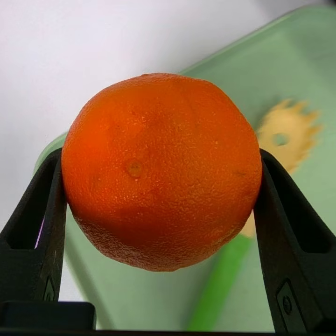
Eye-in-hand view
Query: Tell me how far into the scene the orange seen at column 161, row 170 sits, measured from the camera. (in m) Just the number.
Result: 0.082
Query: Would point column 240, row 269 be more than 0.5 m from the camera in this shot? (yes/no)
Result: No
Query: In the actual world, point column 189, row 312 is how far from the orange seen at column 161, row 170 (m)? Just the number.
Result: 0.158
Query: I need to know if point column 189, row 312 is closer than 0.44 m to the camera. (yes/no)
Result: Yes
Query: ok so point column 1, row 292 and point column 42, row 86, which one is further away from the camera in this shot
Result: point column 42, row 86
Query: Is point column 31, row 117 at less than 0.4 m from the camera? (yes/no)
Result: Yes
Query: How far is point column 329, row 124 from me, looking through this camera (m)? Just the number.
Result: 0.236
